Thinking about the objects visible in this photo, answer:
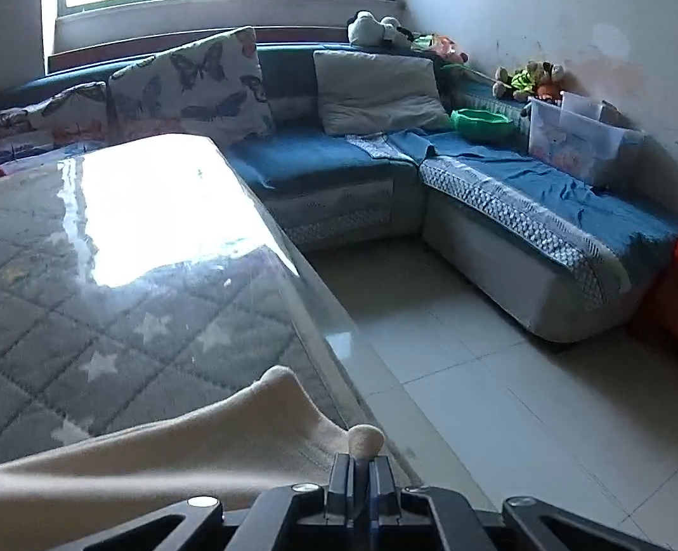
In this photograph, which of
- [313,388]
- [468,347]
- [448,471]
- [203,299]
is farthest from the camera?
[468,347]

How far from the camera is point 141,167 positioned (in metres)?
0.498

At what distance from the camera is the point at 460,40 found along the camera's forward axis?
7.641ft

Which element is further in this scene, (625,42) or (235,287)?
(625,42)

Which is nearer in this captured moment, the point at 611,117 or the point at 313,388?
the point at 313,388

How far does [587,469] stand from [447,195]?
38.19 inches

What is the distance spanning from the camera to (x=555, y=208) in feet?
4.250

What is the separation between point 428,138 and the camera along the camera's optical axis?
182.0 centimetres

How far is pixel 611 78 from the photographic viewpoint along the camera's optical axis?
1.574 m

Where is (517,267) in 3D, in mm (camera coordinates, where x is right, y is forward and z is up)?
(522, 1319, 35)

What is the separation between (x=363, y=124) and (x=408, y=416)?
184.8cm

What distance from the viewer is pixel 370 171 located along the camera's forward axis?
1.564 meters

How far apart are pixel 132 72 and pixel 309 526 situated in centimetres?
190.1

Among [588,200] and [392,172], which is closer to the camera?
[588,200]

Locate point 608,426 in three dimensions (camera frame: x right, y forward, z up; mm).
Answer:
(710, 1045, -372)

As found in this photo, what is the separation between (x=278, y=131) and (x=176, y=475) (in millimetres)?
1908

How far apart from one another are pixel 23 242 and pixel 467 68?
2282mm

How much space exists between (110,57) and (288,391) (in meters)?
2.289

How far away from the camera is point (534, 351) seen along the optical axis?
1.289 m

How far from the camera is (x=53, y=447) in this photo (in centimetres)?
17.4

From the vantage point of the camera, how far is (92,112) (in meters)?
1.562

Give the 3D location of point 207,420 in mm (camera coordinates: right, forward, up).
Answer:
(-49, 163, -52)

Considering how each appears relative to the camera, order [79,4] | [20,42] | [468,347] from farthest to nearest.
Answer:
[79,4] > [20,42] > [468,347]
